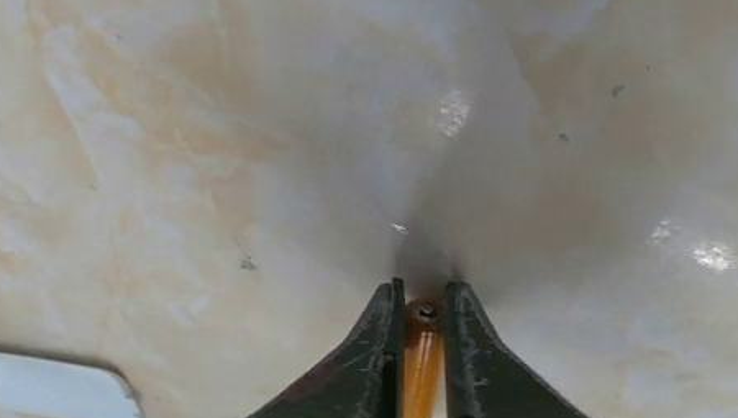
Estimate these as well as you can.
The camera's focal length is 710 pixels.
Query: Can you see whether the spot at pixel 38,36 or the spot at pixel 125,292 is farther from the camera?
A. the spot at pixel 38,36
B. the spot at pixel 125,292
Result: B
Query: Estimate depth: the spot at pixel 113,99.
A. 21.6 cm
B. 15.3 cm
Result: B
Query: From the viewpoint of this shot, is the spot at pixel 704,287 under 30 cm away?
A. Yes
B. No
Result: A
